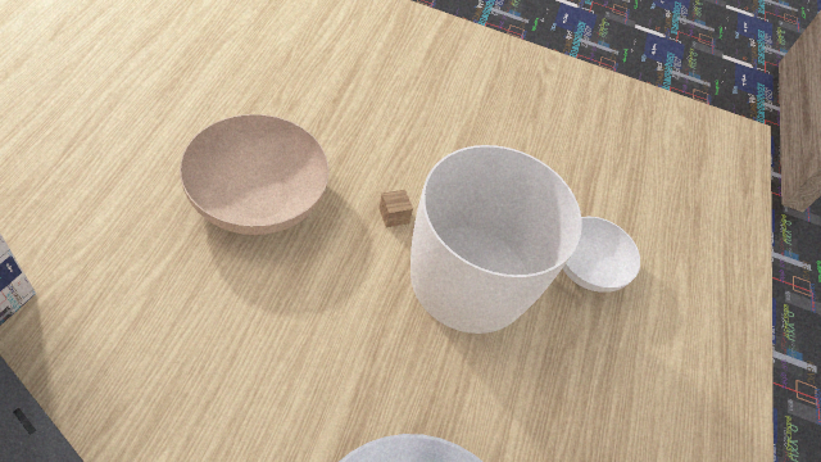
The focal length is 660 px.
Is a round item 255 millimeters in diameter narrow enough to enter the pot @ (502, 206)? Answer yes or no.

No.

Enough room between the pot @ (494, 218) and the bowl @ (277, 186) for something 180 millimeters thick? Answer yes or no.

No.

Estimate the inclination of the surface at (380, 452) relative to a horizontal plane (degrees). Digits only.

49

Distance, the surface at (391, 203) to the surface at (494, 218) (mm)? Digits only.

109

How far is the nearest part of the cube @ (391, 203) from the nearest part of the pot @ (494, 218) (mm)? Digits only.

22

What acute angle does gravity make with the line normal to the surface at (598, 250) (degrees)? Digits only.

1

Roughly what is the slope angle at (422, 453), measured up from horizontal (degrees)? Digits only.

44

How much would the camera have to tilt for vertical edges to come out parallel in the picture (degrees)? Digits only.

54

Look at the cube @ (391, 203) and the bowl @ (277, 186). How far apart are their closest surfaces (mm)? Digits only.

58

